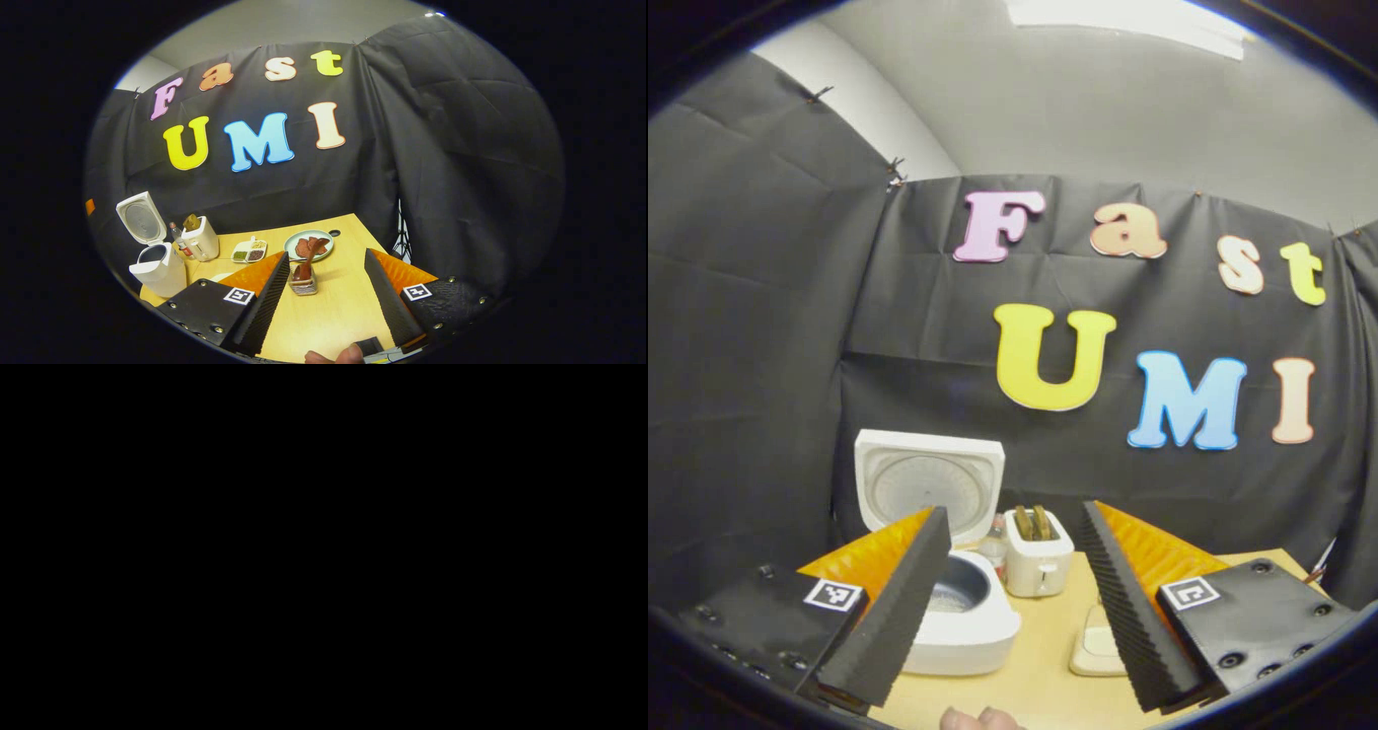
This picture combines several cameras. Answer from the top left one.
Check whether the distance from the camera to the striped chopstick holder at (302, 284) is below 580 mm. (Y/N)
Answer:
Y
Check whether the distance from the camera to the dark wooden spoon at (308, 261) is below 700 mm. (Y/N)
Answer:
Y
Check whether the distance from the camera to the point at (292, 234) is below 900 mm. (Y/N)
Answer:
Y
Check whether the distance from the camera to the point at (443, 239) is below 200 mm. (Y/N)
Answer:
N
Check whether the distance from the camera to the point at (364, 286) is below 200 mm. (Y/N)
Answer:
N
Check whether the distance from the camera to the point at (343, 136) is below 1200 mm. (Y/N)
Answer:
Y
